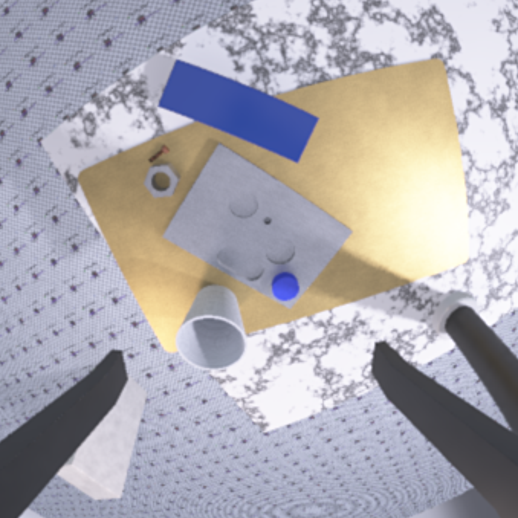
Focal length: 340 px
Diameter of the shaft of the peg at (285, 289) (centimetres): 4 cm
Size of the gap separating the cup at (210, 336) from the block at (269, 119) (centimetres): 20 cm
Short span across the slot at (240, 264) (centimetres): 3 cm
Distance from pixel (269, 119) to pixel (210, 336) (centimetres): 30 cm
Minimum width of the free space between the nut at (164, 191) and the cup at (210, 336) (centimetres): 14 cm
